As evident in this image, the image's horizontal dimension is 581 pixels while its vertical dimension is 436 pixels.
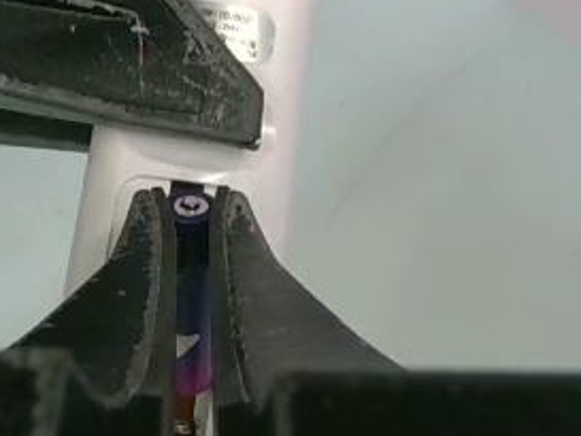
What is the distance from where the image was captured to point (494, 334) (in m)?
0.55

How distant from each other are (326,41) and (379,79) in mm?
57

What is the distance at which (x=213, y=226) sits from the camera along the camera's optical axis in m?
0.12

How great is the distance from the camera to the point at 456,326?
55.0 centimetres

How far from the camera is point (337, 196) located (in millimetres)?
594

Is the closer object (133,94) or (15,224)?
(133,94)

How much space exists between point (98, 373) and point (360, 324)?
46.7 cm

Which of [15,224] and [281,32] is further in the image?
[15,224]

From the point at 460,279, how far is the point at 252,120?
429mm

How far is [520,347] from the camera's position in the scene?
1.810 feet

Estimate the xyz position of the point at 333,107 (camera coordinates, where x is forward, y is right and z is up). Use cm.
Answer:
(65.1, 3.2, 8.7)

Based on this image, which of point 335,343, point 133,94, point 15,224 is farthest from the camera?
point 15,224

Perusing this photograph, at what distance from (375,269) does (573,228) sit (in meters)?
0.16

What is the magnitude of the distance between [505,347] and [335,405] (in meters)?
0.54

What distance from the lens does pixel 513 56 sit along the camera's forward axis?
740mm

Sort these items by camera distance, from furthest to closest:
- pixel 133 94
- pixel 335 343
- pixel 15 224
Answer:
pixel 15 224 > pixel 133 94 > pixel 335 343

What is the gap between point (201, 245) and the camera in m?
0.11

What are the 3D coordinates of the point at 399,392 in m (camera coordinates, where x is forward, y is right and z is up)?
(0.036, 0.004, -0.007)

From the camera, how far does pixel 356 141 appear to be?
0.63 m

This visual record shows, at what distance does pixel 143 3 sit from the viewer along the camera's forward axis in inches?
6.53

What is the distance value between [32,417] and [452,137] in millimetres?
644

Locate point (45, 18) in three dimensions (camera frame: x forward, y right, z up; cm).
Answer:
(16.5, -5.1, 4.1)
